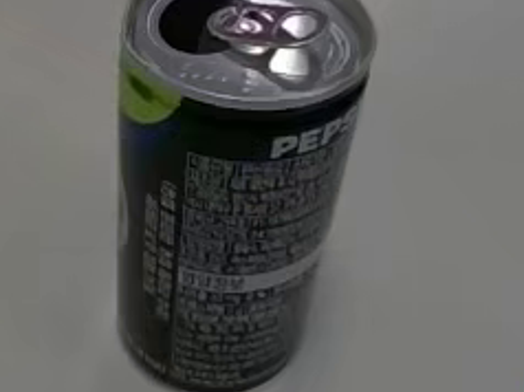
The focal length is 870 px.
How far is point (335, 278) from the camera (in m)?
0.261
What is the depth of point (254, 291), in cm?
19.8
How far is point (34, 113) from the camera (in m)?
0.304
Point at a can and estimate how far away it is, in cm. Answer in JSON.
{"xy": [238, 111], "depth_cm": 16.1}
